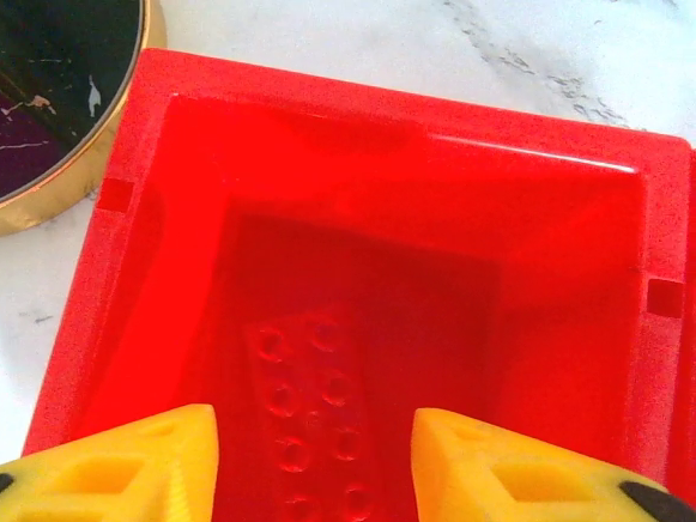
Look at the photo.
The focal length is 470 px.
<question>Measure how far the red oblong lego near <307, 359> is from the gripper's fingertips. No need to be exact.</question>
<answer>The separation between the fingertips and the red oblong lego near <307, 359> measures 7 cm.</answer>
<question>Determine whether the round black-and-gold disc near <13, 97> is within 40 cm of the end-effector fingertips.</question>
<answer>Yes.</answer>
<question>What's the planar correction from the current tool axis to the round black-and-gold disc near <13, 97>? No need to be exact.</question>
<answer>Aligning the claw with the round black-and-gold disc near <13, 97> in the tool frame takes 11 cm left and 5 cm up.</answer>
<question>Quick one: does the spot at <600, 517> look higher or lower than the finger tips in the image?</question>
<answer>In the image, the spot at <600, 517> appears lower than the finger tips.</answer>
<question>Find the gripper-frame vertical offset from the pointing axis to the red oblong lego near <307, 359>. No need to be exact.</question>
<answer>The gripper's vertical error to the red oblong lego near <307, 359>, expressed in its own frame, is 3 cm down.</answer>
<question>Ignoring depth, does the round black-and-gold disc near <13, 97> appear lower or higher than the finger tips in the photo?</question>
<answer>In the photo, the round black-and-gold disc near <13, 97> appears higher than the finger tips.</answer>
